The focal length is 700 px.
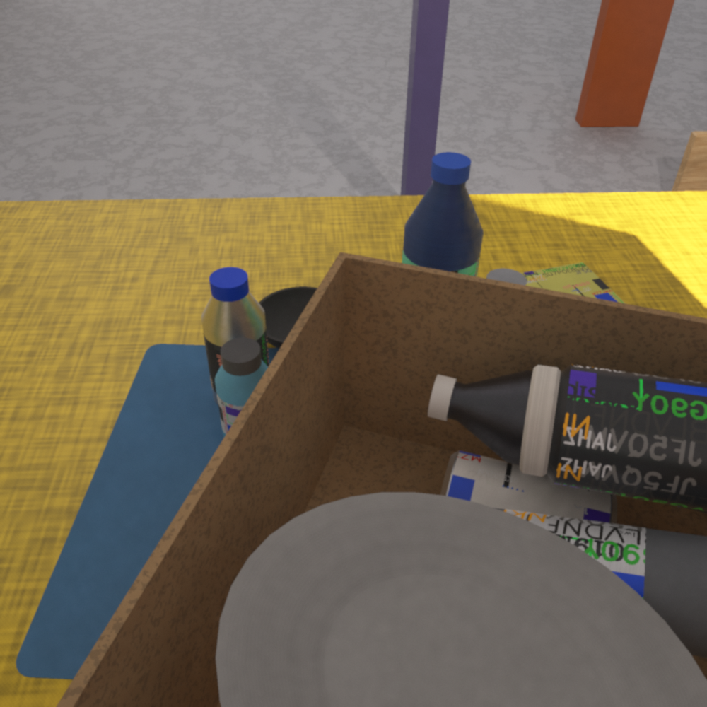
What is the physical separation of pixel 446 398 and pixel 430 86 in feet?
4.736

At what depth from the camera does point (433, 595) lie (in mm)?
333

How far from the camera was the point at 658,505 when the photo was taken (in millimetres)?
531

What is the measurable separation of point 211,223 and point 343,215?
16.4 cm

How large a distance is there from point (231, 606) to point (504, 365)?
11.18 inches

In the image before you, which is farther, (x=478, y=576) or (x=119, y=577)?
(x=119, y=577)

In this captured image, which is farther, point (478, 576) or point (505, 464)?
point (505, 464)

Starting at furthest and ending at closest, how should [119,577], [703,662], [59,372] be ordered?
[59,372] > [119,577] > [703,662]

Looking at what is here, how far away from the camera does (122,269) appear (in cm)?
77.6

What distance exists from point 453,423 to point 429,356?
0.068m

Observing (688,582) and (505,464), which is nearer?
(688,582)

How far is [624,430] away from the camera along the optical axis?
1.178 ft

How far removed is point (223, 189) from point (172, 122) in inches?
23.65

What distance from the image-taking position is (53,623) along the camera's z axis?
454 mm

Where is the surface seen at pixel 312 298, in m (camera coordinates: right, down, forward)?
(-0.027, -0.035, 0.446)

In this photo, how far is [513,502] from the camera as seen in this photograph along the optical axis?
1.454 feet

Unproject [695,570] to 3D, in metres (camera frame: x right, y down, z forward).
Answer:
(0.168, 0.106, 0.341)

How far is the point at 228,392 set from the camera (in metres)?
0.529

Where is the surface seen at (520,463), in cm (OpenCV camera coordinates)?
(9.3, 6.1, 38.9)

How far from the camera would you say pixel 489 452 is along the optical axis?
1.833 ft

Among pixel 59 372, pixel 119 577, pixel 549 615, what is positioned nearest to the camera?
pixel 549 615

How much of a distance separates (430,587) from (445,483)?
12.4 centimetres

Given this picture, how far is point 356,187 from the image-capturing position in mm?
2252
